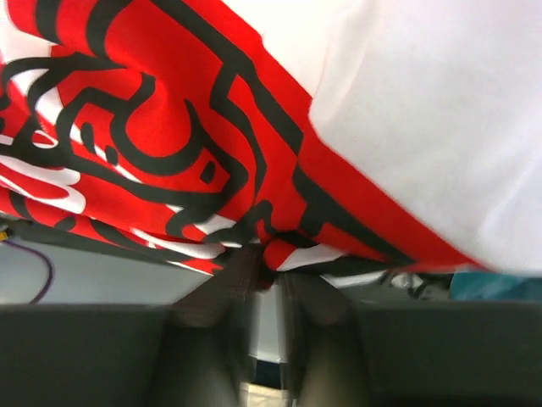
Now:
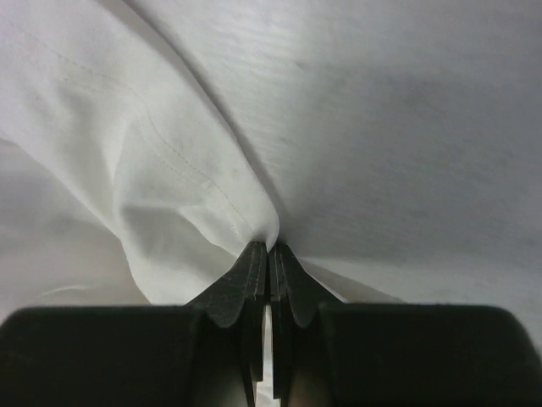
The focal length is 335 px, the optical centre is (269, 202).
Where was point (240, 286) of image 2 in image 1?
on the gripper
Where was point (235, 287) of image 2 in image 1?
on the gripper
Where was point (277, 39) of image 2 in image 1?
out of view
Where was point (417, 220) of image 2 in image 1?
out of view
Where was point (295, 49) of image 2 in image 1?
out of view
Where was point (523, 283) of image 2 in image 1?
out of view
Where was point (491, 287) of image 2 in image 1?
out of view
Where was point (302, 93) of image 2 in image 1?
out of view
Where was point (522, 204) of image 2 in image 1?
out of view
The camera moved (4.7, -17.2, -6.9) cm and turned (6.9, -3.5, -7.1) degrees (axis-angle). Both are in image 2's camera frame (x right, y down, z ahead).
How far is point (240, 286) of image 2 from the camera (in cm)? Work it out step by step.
Match in image 1: it moves with the camera, so can't triangulate
Depth ≈ 9.0 cm
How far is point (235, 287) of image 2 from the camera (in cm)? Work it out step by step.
Match in image 1: it moves with the camera, so can't triangulate
Depth ≈ 8.9 cm
